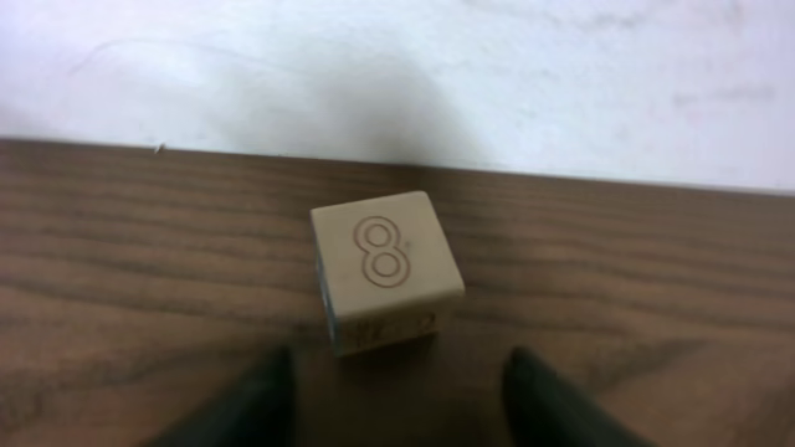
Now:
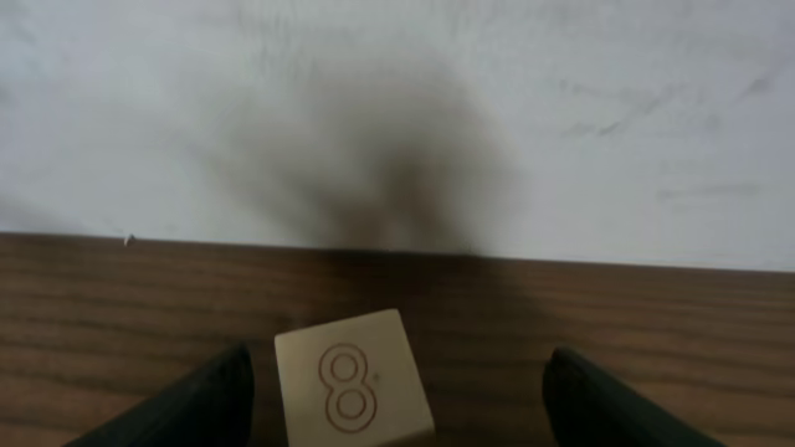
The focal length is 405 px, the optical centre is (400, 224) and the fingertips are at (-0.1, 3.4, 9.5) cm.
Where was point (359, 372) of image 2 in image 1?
[392, 240]
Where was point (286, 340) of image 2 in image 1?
[322, 213]
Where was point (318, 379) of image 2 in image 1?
[354, 244]
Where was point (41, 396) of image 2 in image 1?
[91, 277]
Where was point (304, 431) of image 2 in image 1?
[344, 285]
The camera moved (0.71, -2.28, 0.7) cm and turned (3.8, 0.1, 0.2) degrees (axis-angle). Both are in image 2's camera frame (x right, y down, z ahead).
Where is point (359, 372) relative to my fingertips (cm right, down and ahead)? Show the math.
Match in image 1: (392, 240)
Lens distortion: small
Without the rotation = (392, 240) rotated by (-3.8, -0.1, -0.2) degrees = (391, 267)
Parallax in y = 267 - 372 = -105 px
Pixels from centre = 267 - 224 = 43 px
Depth = (focal length × move down - pixels from centre × move ahead) / parallax = (405 × (-2.28) - 43 × 0.7) / (-105) = (-923.4 - 30.1) / (-105) = -953.5 / (-105) = 9.1 cm
Right of the camera = (x - centre x) × depth / focal length = (359 - 400) × 9.1 / 405 = -0.9 cm
Down from the camera = (y - centre y) × depth / focal length = (372 - 224) × 9.1 / 405 = 3.3 cm
Offset = (right, down, depth) - fingertips = (-0.9, 3.3, 9.1) - (-0.1, 3.4, 9.5) = (-0.8, -0.1, -0.4) cm
Between the fingers? yes
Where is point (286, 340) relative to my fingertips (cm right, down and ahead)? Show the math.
Match in image 1: (322, 213)
Lens distortion: small
Without the rotation = (322, 213) rotated by (-3.8, -0.1, -0.2) degrees = (321, 240)
Parallax in y = 240 - 340 = -100 px
Pixels from centre = 240 - 224 = 16 px
Depth = (focal length × move down - pixels from centre × move ahead) / parallax = (405 × (-2.28) - 16 × 0.7) / (-100) = (-923.4 - 11.2) / (-100) = -934.6 / (-100) = 9.3 cm
Right of the camera = (x - centre x) × depth / focal length = (286 - 400) × 9.3 / 405 = -2.6 cm
Down from the camera = (y - centre y) × depth / focal length = (340 - 224) × 9.3 / 405 = 2.7 cm
Offset = (right, down, depth) - fingertips = (-2.6, 2.7, 9.3) - (-0.1, 3.4, 9.5) = (-2.5, -0.7, -0.2) cm
Between the fingers? maybe
